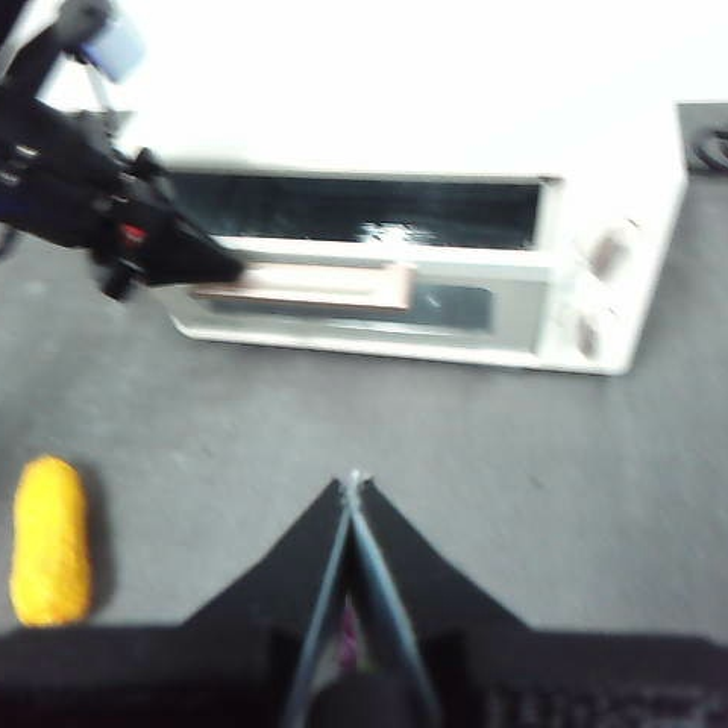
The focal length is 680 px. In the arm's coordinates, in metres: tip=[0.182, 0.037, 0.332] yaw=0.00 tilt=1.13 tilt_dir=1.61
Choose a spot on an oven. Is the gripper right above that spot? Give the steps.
Oven: pixel (618, 228)
Where the gripper would land: below the image
Gap right in the image ≈ 0.145 m
Gap up in the image ≈ 0.276 m
Image right, in the arm's axes = (cos(yaw), sin(yaw)) = (cos(0.00), sin(0.00)) = (1.000, 0.000)
Image up, in the arm's axes = (-sin(yaw), cos(yaw)) = (0.000, 1.000)
Move = gap right × image right + gap up × image up = 0.145 × (1.000, 0.000) + 0.276 × (0.000, 1.000) = (0.145, 0.276) m
Goal = tip + move = (0.182, 0.037) + (0.145, 0.276) = (0.327, 0.313) m
Length of the move = √(0.145² + 0.276²) = 0.312 m
Lined up (within 0.02 m)? 0.312 ≥ 0.02, so no
